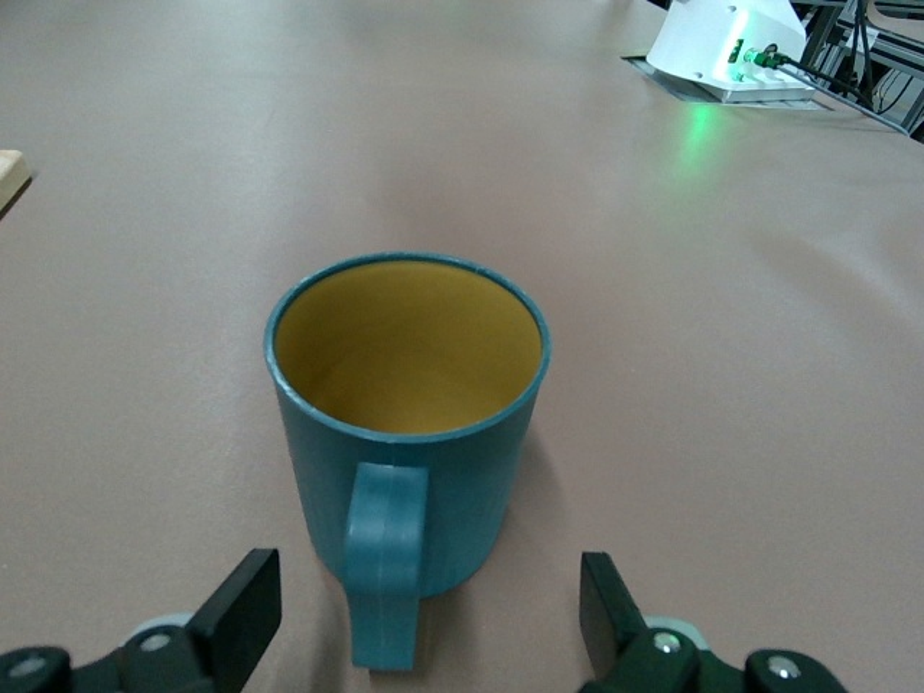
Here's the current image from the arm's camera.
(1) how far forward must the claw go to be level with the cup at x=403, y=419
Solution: Around 0.072 m.
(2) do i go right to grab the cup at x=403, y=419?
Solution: No.
